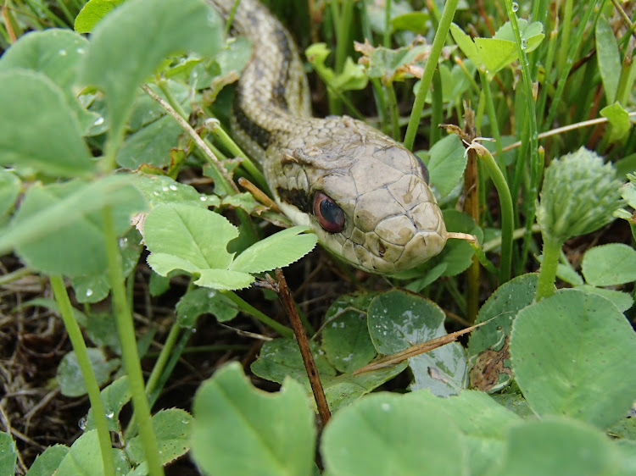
What's the range from the camera to the brown stick at (304, 348), in metres? -> 0.196 metres
0.1 metres — is the plant stem at (504, 215) closer than that to the camera? -> nope
Please compute the straight-line distance between the brown stick at (304, 348) and the plant stem at (504, 215). (in metres) -> 0.059 metres
